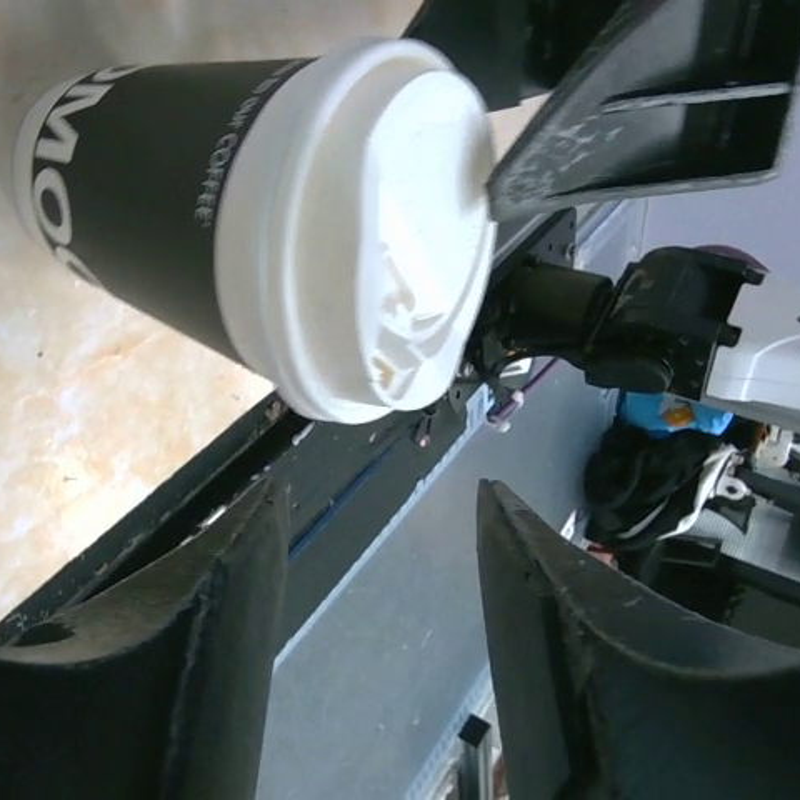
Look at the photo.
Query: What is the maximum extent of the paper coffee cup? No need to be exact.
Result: 0.12 metres
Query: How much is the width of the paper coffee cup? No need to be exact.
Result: 0.07 metres
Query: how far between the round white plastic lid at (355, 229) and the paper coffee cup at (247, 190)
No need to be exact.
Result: 0.02 metres
